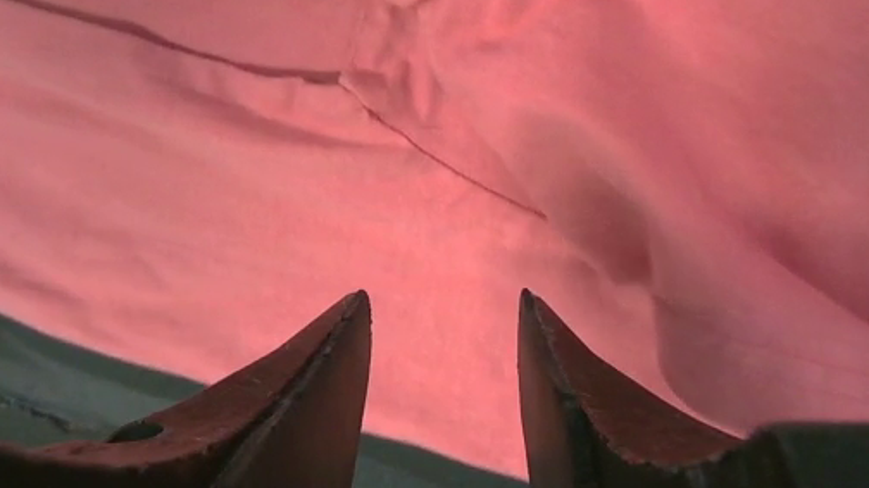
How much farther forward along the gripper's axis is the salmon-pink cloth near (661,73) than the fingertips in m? 0.063 m
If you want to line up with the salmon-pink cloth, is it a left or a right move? right
